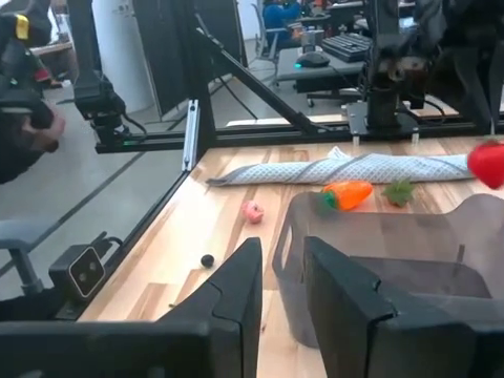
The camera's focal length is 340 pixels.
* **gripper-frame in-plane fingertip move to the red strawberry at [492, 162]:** Right by 19.7 centimetres and down by 2.3 centimetres.
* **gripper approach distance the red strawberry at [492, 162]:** 18.4 centimetres.
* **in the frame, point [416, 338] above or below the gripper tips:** Below.
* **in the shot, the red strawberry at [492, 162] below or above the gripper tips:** Above.
